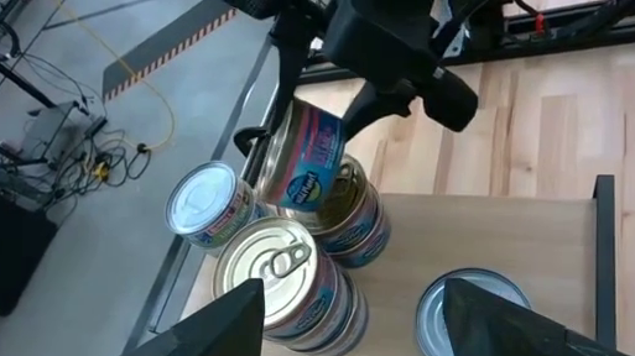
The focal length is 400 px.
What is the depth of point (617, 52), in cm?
54.5
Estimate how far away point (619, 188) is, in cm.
46.1
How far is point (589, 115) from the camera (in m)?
0.52
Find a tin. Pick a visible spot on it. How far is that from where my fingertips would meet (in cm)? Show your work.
Where the fingertips would meet: at (356, 294), depth ≈ 11.0 cm
Tin: at (300, 167), depth ≈ 28.4 cm
Ahead = object depth - fingertip depth = 28.4 - 11.0 = 17.4 cm
Right of the fingertips ≈ -2.3 cm
Down from the fingertips ≈ -6.0 cm
Distance = √(ahead² + right² + down²) = √(17.4² + (-2.3)² + (-6.0)²) = 18.5 cm
